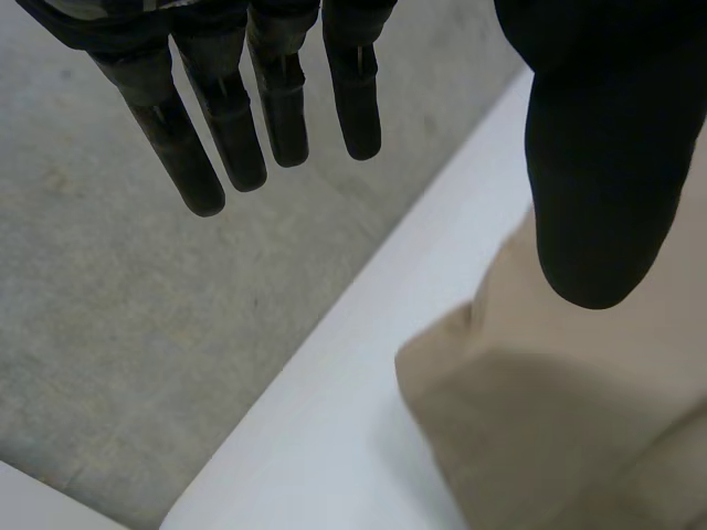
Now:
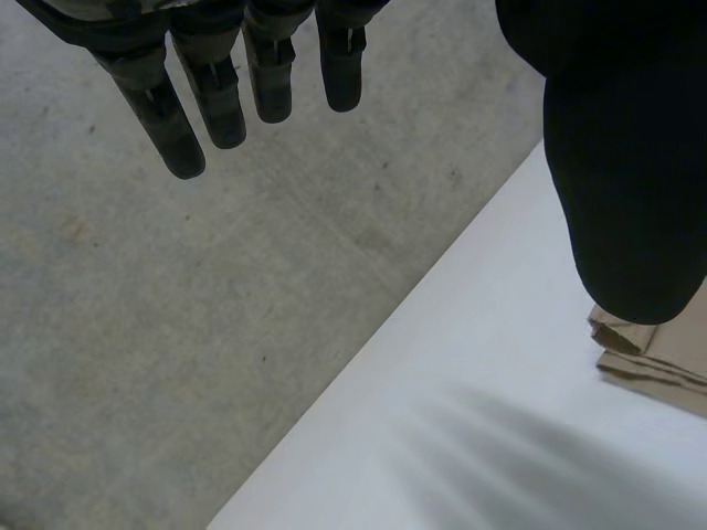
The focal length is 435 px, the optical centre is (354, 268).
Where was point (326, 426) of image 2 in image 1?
[322, 359]
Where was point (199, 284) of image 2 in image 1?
[188, 233]
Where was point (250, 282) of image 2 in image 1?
[238, 230]
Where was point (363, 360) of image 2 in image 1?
[350, 299]
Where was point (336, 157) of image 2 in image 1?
[316, 105]
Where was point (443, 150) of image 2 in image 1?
[418, 98]
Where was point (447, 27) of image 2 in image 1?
out of view
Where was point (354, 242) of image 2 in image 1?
[336, 189]
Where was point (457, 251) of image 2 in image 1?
[434, 195]
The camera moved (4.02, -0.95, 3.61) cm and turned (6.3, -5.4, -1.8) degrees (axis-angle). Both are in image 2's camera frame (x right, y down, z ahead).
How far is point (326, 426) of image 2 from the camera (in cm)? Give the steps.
Match in image 1: (322, 359)
Lens distortion: small
With the camera's turn undone = (322, 359) rotated by (-6.3, 5.4, 1.8) degrees = (359, 410)
Disparity in x = 359 - 326 = 33 px
Pixels from centre = 359 - 354 = 5 px
Depth = (focal length * move right - pixels from centre * move ahead) / disparity = (435 * 4.02 - 5 * 3.61) / 33 = (1748.7 - 18.05) / 33 = 1730.65 / 33 = 52.4 cm
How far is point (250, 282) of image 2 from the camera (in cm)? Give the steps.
Match in image 1: (238, 230)
Lens distortion: small
With the camera's turn undone = (238, 230) rotated by (-6.3, 5.4, 1.8) degrees = (282, 275)
Disparity in x = 282 - 250 = 32 px
Pixels from centre = 282 - 354 = -72 px
Depth = (focal length * move right - pixels from centre * move ahead) / disparity = (435 * 4.02 - (-72) * 3.61) / 32 = (1748.7 - (-259.92)) / 32 = 2008.62 / 32 = 62.8 cm
